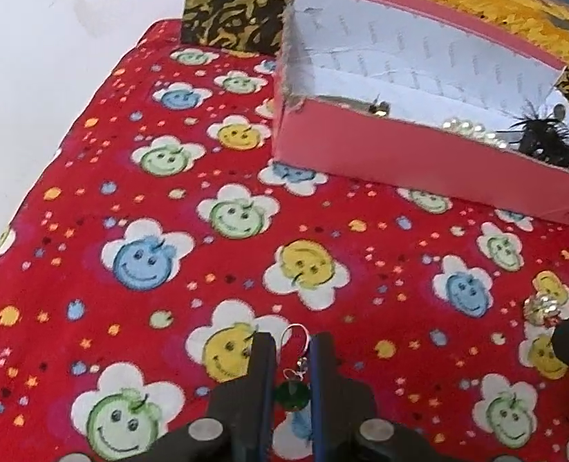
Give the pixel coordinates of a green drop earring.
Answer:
(292, 393)

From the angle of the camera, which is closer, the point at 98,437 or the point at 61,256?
the point at 98,437

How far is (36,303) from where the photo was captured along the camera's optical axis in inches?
6.13

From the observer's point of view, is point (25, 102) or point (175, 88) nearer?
point (175, 88)

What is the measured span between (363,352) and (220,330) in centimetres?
6.1

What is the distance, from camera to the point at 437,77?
14.68 inches

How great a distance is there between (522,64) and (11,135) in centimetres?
62.1

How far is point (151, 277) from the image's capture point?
0.178 meters

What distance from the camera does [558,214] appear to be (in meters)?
0.270

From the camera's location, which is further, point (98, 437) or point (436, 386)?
point (436, 386)

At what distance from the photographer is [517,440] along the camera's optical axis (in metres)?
0.152

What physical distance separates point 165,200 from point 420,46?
278 millimetres

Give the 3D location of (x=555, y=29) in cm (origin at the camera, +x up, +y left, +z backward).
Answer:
(20.9, -27.5, -33.3)

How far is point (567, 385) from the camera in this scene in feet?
0.581

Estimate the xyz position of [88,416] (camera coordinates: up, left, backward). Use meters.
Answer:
(-0.066, 0.071, -0.131)

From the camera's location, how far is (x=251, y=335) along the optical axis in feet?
0.558

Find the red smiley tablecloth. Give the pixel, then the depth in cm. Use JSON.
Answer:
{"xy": [160, 329], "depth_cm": 16.2}

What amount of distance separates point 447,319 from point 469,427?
5.7cm

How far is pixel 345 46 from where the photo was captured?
0.355 m
